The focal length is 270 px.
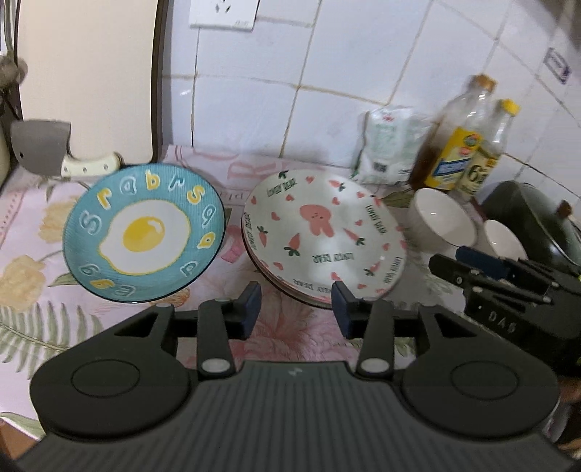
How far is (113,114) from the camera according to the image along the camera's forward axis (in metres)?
0.297

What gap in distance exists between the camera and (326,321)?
0.277 m

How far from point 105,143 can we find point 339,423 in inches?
17.10

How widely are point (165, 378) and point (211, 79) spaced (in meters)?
0.388

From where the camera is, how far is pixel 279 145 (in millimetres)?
438

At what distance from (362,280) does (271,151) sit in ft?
0.874

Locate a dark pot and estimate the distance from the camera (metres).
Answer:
(526, 214), 0.402 metres

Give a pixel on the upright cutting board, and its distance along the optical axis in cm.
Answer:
(86, 73), 24.6 cm

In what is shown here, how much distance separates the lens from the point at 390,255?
0.315 m

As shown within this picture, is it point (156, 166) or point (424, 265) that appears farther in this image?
point (424, 265)

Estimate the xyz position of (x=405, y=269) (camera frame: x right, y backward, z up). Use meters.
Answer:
(0.155, -0.348, -0.062)

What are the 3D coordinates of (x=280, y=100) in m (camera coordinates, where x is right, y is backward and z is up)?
(-0.019, -0.378, 0.187)

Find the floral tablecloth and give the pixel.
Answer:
(32, 232)

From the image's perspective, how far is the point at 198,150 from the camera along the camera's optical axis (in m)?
0.410

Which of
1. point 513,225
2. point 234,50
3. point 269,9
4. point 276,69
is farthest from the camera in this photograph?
point 513,225

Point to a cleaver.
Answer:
(39,149)

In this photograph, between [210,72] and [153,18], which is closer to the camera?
[153,18]

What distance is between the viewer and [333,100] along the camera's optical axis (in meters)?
0.384

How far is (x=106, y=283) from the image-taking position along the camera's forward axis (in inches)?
8.98

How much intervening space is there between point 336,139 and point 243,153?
0.517 feet

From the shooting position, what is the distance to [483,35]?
0.905 ft
